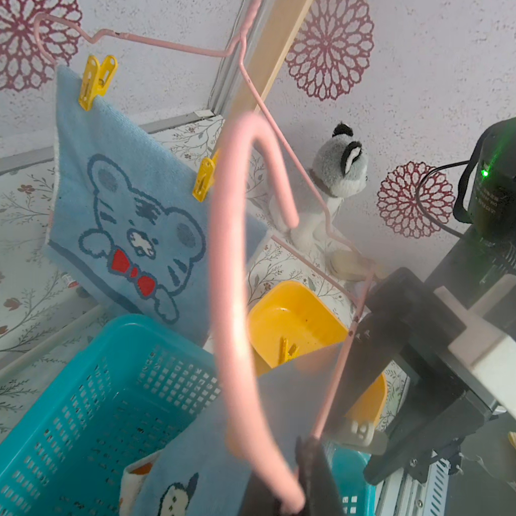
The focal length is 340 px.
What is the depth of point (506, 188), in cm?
19.4
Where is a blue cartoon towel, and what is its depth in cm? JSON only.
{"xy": [129, 229], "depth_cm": 39.6}
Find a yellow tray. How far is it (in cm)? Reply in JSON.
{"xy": [290, 315], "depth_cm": 61.3}
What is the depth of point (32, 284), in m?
0.43
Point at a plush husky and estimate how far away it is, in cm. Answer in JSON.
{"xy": [340, 164], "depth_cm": 62.6}
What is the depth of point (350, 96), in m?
0.74
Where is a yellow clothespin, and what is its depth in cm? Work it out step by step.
Position in the image: (99, 72)
Opposite edges: (87, 110), (102, 62)
Apparent span = √((102 - 87)² + (110 - 62)²) = 50 px
True span ≈ 4.5 cm
Distance from the camera = focal length · true span / apparent span = 340 · 4.5 / 50 = 30.6 cm
